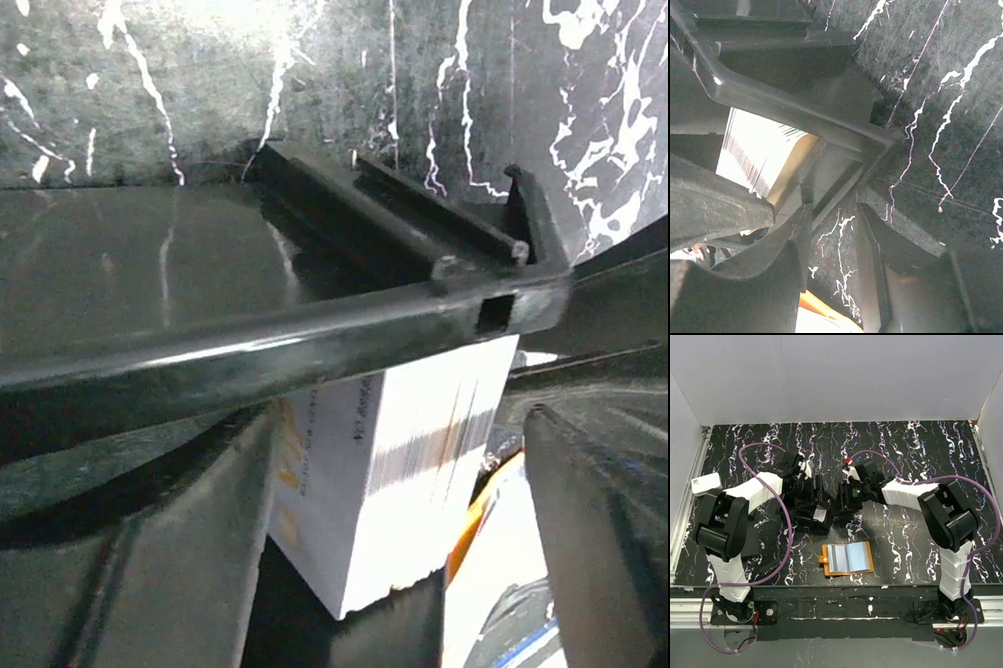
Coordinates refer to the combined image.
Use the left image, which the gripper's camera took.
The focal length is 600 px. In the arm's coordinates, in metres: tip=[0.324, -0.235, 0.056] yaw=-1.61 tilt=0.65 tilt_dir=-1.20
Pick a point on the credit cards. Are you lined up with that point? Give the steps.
Credit cards: pixel (386, 486)
Going straight down, the gripper lands at: (399, 411)
Gap right in the picture ~ -0.015 m
Gap up in the picture ~ -0.002 m
Picture right, in the arm's axes = (cos(yaw), sin(yaw)) = (cos(-1.61), sin(-1.61)) = (-0.039, -0.999)
Picture up, in the arm's axes = (-sin(yaw), cos(yaw)) = (0.999, -0.039)
Move = gap right * picture right + gap up * picture up = -0.015 * (-0.039, -0.999) + (-0.002) * (0.999, -0.039) = (-0.001, 0.015) m
Target = tip + move = (0.324, -0.235) + (-0.001, 0.015) = (0.323, -0.220) m
Distance to move = sqrt((-0.001)**2 + 0.015**2) = 0.015 m
Lined up (within 0.02 m)? 0.015 < 0.02, so yes
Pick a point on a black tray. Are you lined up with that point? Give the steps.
Black tray: pixel (249, 334)
Going straight down, the gripper lands at: (399, 411)
Gap right in the picture ~ -0.041 m
Gap up in the picture ~ 0.055 m
Picture right, in the arm's axes = (cos(yaw), sin(yaw)) = (cos(-1.61), sin(-1.61)) = (-0.039, -0.999)
Picture up, in the arm's axes = (-sin(yaw), cos(yaw)) = (0.999, -0.039)
Move = gap right * picture right + gap up * picture up = -0.041 * (-0.039, -0.999) + 0.055 * (0.999, -0.039) = (0.057, 0.039) m
Target = tip + move = (0.324, -0.235) + (0.057, 0.039) = (0.381, -0.196) m
Distance to move = sqrt(0.057**2 + 0.039**2) = 0.069 m
Lined up (within 0.02 m)? 0.069 >= 0.02, so no
